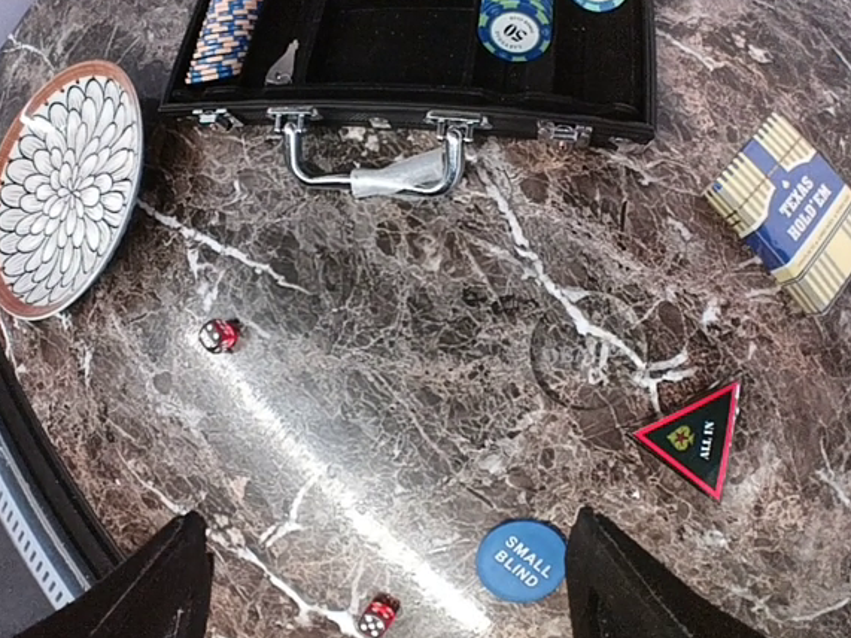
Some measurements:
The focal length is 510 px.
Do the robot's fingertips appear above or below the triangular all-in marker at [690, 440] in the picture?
Below
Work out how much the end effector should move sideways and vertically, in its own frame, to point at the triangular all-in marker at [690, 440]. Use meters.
Right 0.148 m, then down 0.071 m
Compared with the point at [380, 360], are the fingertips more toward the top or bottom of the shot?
Bottom
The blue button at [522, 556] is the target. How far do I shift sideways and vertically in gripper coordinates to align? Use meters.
Right 0.069 m, then down 0.139 m
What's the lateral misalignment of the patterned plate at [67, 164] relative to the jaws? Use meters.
Left 0.263 m
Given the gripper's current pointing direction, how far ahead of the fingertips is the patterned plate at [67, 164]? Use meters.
0.301 m
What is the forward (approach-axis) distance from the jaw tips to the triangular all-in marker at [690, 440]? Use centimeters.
9.8 cm
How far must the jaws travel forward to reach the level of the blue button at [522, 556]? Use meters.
0.089 m
